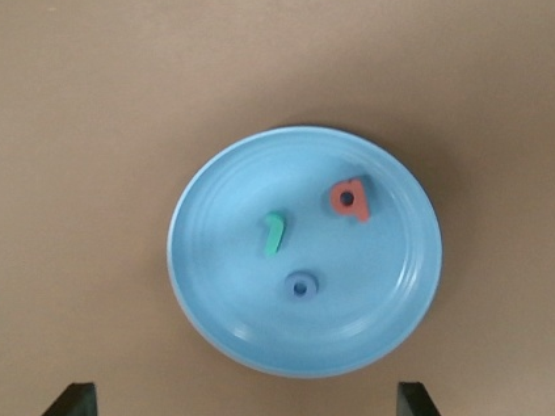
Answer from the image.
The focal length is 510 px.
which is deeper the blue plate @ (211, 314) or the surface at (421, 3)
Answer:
blue plate @ (211, 314)
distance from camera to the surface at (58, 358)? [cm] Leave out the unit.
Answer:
43.6
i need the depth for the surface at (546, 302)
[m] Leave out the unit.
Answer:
0.397
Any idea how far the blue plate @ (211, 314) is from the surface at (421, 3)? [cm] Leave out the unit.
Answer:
26.9
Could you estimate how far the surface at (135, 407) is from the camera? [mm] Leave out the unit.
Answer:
449
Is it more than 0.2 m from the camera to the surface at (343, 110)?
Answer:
yes
